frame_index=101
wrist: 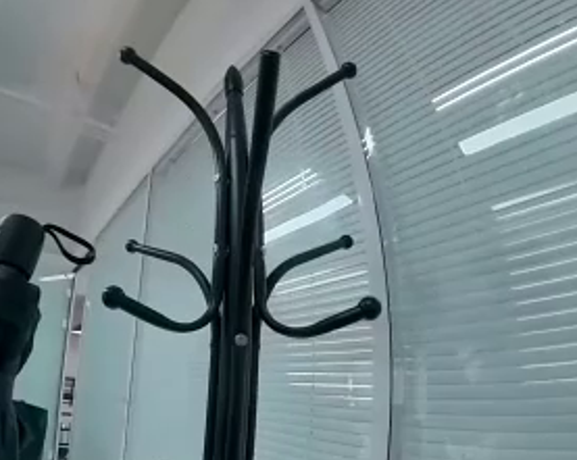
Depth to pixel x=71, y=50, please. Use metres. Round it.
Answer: 2.5 m from the camera.
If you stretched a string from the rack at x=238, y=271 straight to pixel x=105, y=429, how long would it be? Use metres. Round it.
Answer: About 2.2 m.
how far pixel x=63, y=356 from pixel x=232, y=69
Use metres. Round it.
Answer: Just about 3.9 m.
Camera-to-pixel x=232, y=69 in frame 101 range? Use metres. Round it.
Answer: 0.7 m from the camera.
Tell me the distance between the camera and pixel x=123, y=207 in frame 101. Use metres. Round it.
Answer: Around 2.5 m.
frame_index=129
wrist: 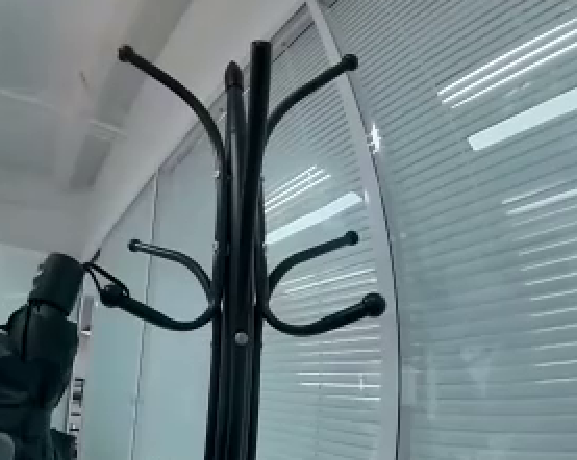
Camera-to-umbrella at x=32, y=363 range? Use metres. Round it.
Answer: It's 0.2 m away.
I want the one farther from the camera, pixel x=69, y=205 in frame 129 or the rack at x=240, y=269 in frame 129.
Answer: The farther one is pixel x=69, y=205 in frame 129.
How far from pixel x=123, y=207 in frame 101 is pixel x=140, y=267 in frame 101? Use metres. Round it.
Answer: About 0.9 m, straight-line.
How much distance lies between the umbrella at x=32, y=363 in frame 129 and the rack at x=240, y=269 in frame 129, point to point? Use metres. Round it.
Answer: About 0.3 m apart.
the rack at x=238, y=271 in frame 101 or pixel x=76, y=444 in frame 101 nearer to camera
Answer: The rack at x=238, y=271 in frame 101 is nearer.
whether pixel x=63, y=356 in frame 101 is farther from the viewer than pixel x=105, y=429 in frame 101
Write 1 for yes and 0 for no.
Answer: 1
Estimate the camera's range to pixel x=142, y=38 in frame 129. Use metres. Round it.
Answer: Around 2.7 m.
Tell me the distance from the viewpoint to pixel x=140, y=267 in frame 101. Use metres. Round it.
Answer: Maybe 2.0 m.
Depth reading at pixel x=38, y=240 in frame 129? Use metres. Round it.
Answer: Roughly 3.3 m.
